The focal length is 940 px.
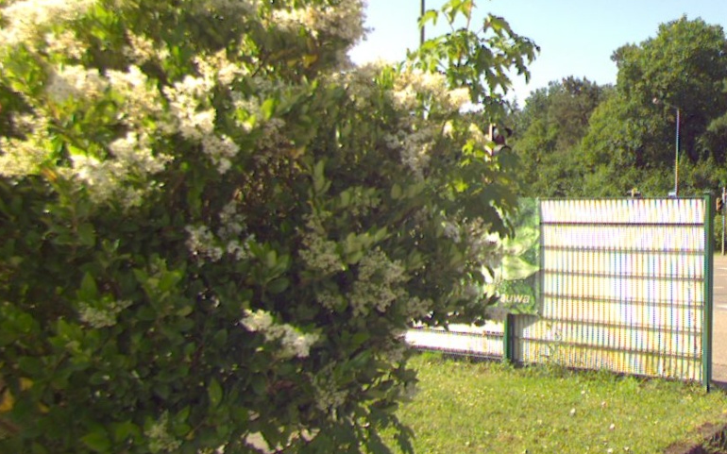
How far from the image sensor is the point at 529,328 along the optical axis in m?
8.18

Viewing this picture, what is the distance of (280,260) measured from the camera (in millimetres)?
2576

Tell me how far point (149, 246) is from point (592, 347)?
19.6 ft

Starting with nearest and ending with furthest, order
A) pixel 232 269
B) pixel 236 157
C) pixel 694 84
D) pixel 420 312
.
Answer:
pixel 232 269
pixel 236 157
pixel 420 312
pixel 694 84

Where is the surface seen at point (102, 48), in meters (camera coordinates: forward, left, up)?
(2.42, 0.62, 0.42)

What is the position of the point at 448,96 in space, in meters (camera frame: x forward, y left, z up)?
(3.45, -0.32, 0.46)

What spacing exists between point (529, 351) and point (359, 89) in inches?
205

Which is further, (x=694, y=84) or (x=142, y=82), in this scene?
(x=694, y=84)

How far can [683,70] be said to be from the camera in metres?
59.8

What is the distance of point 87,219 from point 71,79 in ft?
1.20

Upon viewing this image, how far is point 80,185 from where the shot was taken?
7.32ft

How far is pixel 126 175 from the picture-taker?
242 cm

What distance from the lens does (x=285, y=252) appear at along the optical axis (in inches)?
102

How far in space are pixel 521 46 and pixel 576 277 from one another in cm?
439

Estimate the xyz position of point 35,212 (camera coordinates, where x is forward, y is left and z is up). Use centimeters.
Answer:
(235, 74, 3)

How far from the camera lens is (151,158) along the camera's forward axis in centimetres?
246

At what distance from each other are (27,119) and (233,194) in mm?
560

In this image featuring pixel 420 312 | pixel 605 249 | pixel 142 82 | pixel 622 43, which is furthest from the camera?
pixel 622 43

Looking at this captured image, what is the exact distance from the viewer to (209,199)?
299 centimetres

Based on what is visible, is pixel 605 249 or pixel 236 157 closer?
pixel 236 157

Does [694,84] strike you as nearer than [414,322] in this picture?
No

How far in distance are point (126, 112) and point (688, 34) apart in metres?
64.4

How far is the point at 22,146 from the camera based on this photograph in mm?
2193
